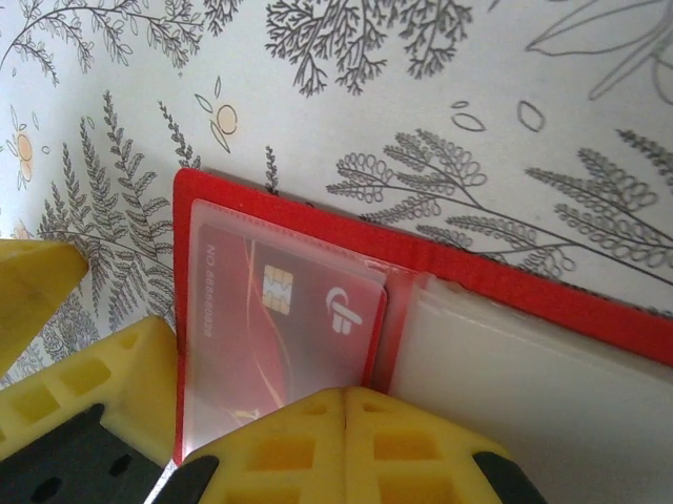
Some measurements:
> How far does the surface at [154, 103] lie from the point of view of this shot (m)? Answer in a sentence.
The camera's distance to the surface at [154, 103] comes out to 0.12 metres.
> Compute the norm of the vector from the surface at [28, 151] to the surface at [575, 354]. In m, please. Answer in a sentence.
distance from the surface at [28, 151] to the surface at [575, 354] is roughly 0.21 metres
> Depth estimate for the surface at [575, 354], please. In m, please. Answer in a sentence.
In this image, the depth of the surface at [575, 354] is roughly 0.07 metres.
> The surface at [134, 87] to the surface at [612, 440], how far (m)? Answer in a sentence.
Going straight from the surface at [134, 87] to the surface at [612, 440] covers 0.15 metres.
